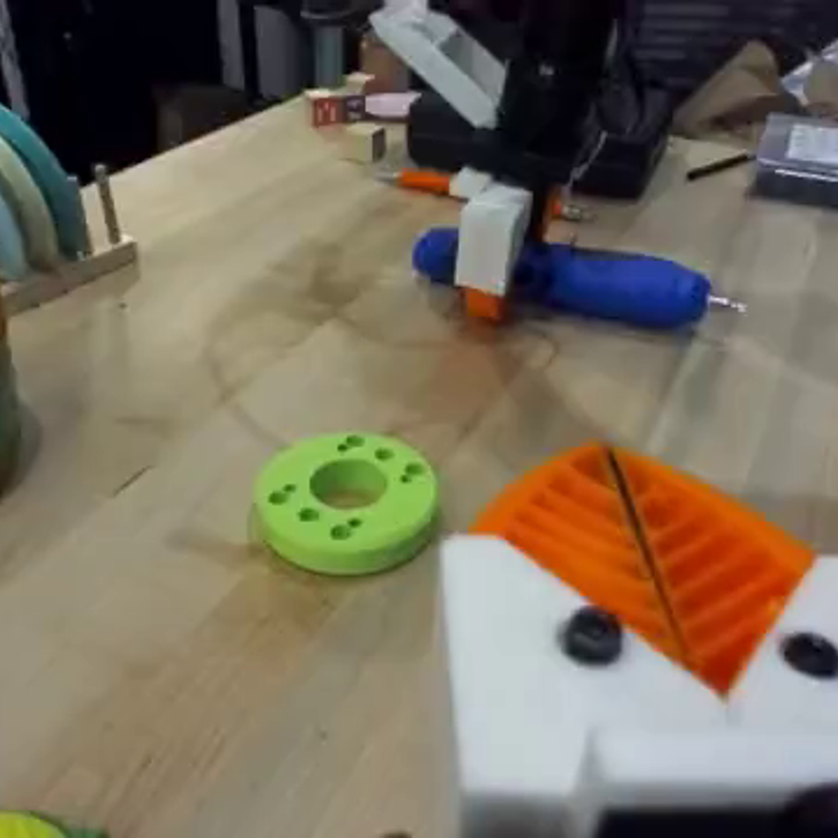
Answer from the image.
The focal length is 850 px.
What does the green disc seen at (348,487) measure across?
0.086 m
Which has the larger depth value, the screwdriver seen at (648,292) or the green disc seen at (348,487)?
the screwdriver
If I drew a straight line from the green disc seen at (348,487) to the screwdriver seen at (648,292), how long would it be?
0.261 m
